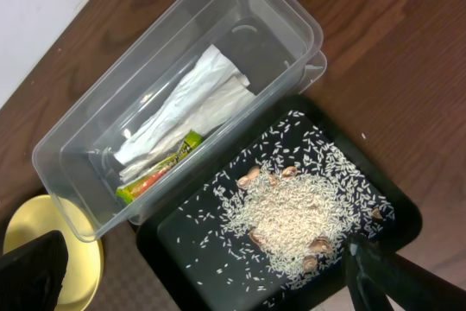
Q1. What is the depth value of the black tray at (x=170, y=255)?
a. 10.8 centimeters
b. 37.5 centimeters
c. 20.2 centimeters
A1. b. 37.5 centimeters

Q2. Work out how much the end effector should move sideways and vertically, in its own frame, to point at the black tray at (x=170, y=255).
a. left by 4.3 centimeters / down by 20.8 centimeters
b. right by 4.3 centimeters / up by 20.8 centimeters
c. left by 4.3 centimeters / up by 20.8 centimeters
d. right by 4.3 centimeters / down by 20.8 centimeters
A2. a. left by 4.3 centimeters / down by 20.8 centimeters

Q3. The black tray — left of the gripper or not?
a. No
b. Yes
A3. b. Yes

